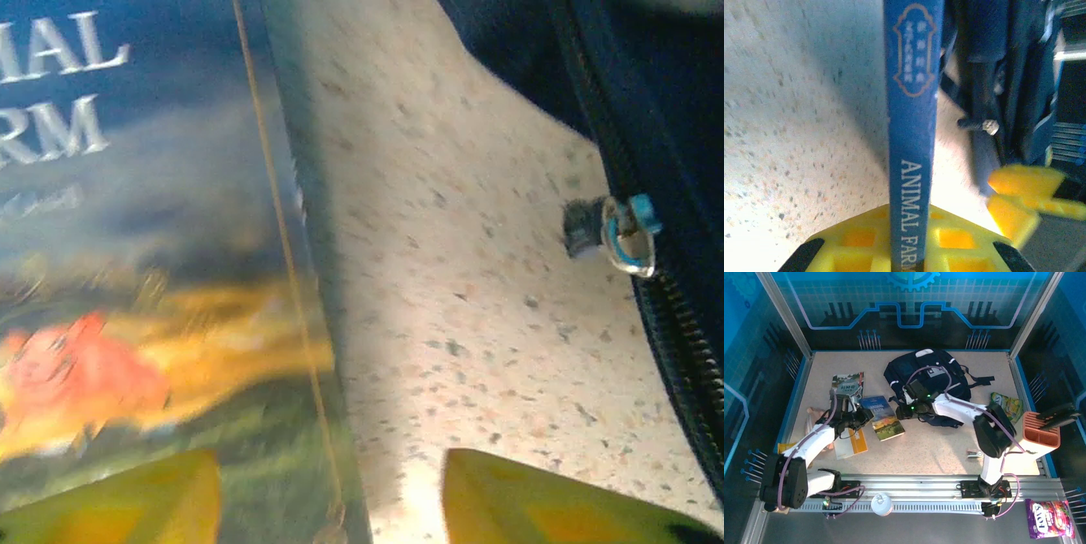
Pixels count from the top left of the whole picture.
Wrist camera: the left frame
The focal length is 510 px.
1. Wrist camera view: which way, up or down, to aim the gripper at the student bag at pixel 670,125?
up
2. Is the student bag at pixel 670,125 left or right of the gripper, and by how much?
right 5.5 cm
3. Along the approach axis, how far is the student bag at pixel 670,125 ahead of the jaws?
1.7 cm
